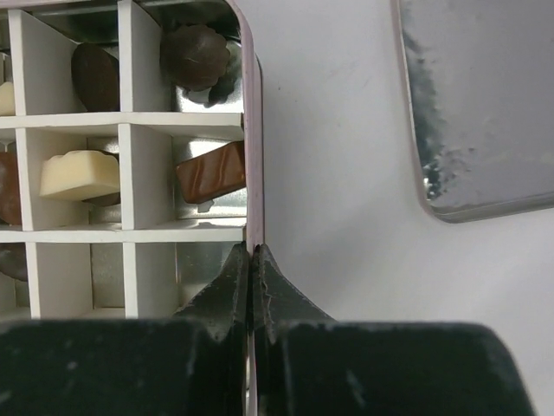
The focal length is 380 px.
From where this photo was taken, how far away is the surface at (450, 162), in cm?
25.5 centimetres
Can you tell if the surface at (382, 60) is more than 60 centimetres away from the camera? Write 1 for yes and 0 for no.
0
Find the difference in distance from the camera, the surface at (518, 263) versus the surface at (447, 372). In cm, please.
23.9 centimetres
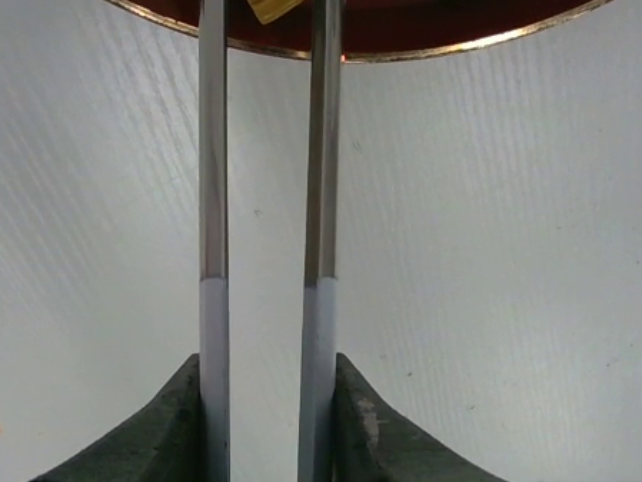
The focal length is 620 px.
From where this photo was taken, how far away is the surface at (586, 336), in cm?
27.0 centimetres
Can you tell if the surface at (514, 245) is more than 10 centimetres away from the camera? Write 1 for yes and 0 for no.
1
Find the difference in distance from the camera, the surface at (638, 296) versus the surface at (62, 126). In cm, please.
5.2 centimetres
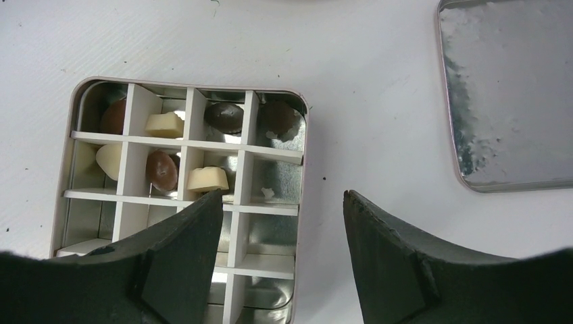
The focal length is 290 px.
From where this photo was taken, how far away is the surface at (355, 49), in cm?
27.1 centimetres
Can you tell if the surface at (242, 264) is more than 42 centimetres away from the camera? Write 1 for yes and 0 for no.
0
